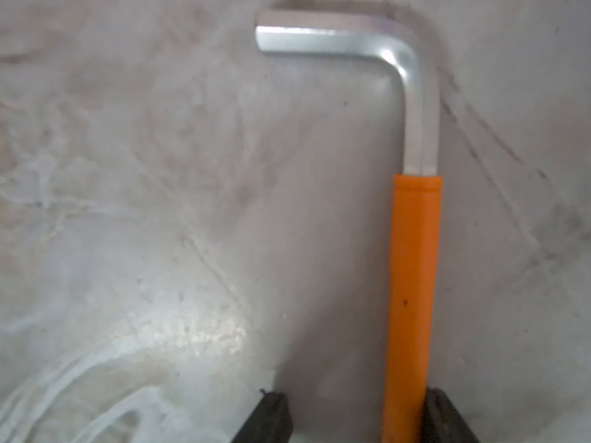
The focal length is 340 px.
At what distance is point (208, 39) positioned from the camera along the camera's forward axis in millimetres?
82

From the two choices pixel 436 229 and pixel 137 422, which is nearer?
pixel 436 229

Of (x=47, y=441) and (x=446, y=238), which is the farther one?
(x=47, y=441)

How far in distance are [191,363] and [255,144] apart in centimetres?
5.9

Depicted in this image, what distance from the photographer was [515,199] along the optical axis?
0.255 ft

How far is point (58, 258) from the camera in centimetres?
9.8

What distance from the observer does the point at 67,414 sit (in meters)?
0.108

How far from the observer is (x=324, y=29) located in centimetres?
7.7

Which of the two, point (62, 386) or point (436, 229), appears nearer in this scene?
point (436, 229)

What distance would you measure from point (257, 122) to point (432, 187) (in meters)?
0.044

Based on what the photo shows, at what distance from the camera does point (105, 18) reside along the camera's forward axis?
0.084 m

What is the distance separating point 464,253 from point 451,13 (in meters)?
0.055

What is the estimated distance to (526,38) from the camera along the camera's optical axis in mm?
70

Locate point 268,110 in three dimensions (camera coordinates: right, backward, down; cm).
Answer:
(-0.6, -8.3, -2.5)

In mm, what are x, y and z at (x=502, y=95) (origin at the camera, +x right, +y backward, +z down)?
(50, -73, -29)

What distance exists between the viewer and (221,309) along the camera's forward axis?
0.312ft

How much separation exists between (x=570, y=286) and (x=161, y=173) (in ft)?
0.362

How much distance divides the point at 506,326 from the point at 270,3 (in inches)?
3.83

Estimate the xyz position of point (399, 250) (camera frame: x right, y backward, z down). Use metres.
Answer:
(0.025, -0.078, 0.007)

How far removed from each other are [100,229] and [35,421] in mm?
57

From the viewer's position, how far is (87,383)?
0.105 m
